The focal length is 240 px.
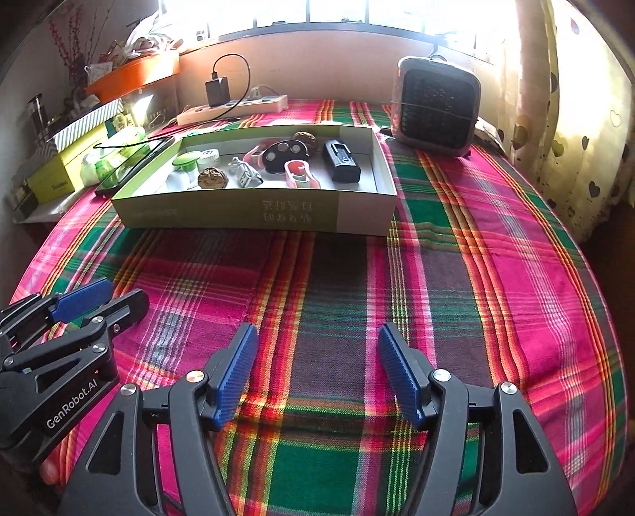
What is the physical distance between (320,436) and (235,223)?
0.486 ft

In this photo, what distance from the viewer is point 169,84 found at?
0.441 m

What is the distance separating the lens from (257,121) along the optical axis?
14.40 inches

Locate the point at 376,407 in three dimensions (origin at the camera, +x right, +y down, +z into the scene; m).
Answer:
(0.029, 0.067, 0.099)

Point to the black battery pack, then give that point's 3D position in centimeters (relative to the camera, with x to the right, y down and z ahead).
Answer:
(341,161), at (2.4, -9.6, 20.7)

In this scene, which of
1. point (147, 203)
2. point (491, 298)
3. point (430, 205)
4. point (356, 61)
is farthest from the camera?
point (356, 61)

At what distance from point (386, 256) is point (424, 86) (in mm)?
239

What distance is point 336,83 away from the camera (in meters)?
0.478

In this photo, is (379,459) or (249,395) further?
(249,395)

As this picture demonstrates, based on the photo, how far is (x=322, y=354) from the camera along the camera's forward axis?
11.9 cm

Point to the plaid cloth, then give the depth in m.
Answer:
(457,278), 0.148 m

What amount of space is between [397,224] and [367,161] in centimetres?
10.5

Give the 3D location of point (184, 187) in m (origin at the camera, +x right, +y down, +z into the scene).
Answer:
(-0.129, -0.077, 0.208)

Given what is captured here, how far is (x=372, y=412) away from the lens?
98 mm

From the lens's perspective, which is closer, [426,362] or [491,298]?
[426,362]

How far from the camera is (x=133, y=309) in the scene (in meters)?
0.119

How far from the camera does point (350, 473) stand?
79mm

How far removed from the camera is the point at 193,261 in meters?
0.161

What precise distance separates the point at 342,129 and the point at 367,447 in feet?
0.924
